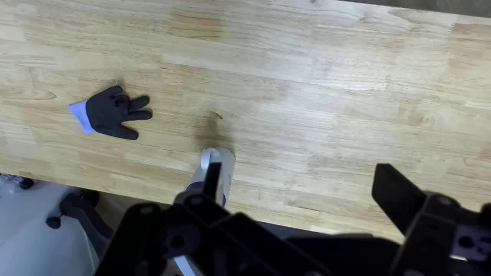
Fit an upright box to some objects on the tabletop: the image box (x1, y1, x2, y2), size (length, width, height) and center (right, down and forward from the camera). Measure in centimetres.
black glove: [69, 85, 152, 140], [18.0, 11.5, 2.1], [-28.0, -4.5, 60.8] cm

